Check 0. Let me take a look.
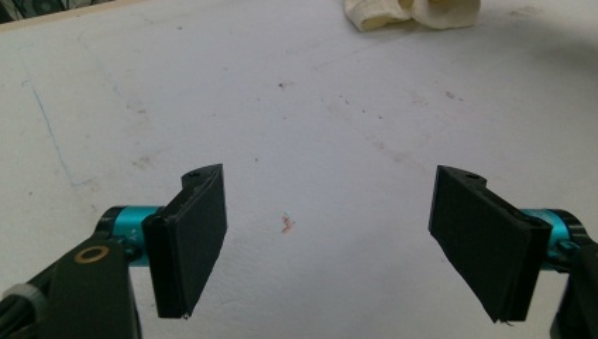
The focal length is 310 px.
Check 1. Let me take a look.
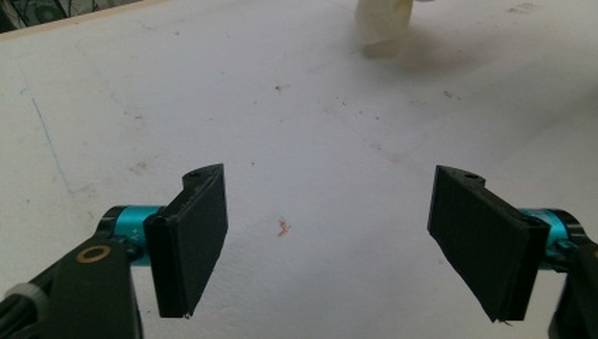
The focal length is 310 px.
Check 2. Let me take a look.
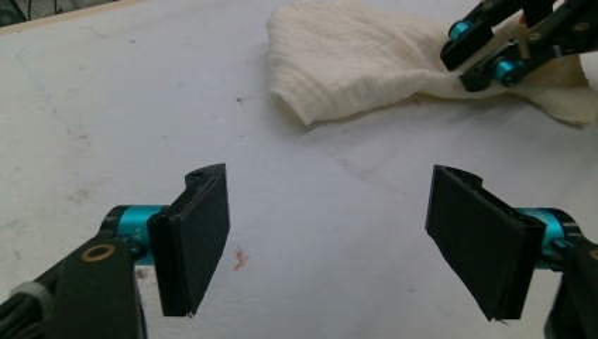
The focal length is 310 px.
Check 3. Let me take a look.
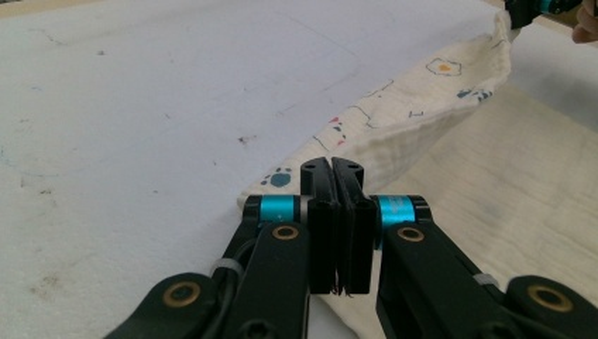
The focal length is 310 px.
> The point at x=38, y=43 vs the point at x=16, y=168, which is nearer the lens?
Should be the point at x=16, y=168.
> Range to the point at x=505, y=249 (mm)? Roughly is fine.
Approximately 185 mm.
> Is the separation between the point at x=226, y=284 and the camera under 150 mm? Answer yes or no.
Yes
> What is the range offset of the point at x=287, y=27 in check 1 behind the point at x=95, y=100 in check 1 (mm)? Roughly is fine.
My estimate is 91 mm.
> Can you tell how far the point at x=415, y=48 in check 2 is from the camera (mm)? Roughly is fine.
Approximately 260 mm.
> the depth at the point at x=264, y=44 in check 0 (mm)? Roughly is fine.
The camera is 313 mm from the point at x=264, y=44 in check 0.
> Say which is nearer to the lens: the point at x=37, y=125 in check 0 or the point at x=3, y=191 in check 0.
Pretty sure it's the point at x=3, y=191 in check 0.
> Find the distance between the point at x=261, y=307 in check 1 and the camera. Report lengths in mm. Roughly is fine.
I'd estimate 148 mm.
